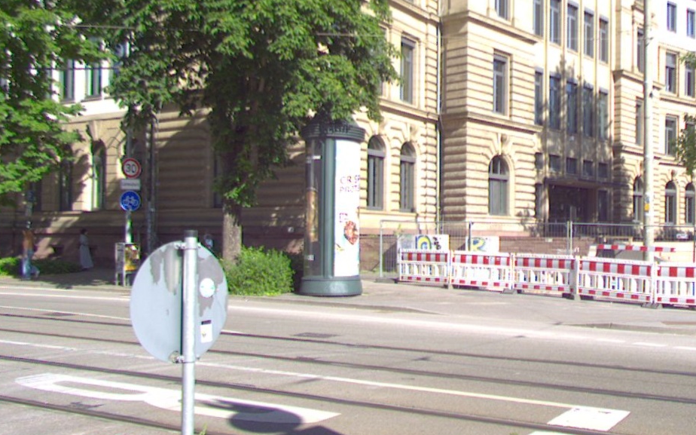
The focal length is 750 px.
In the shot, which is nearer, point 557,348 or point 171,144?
point 557,348

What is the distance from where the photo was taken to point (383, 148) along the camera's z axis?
31823 millimetres

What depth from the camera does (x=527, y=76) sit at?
36.8 metres

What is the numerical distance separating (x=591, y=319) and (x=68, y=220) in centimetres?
2722

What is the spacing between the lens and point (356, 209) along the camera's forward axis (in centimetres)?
1999

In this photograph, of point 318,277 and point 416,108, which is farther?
point 416,108

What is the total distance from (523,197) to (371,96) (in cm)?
1702

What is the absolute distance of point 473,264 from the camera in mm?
21763

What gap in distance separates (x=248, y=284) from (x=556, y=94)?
1006 inches

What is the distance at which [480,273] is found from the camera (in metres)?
26.0

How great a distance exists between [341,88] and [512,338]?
9528 mm

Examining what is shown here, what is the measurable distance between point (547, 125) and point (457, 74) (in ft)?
25.3

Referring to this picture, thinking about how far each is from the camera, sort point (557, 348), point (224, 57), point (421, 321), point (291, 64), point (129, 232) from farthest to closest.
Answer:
point (129, 232) → point (291, 64) → point (224, 57) → point (421, 321) → point (557, 348)

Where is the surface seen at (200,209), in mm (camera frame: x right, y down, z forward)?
(-5535, -322, 30231)

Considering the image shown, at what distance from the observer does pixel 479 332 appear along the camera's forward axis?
41.3ft

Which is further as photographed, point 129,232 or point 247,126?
point 129,232

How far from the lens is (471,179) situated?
33562 mm

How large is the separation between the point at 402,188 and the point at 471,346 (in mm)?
22954

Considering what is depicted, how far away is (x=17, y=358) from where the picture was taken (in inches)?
397

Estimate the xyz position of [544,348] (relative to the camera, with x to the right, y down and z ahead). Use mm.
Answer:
(2769, 1796, 10326)

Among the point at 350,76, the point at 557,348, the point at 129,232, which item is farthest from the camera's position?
the point at 129,232

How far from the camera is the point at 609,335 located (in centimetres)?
1212

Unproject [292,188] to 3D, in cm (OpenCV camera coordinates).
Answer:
(-189, -98, 2746)
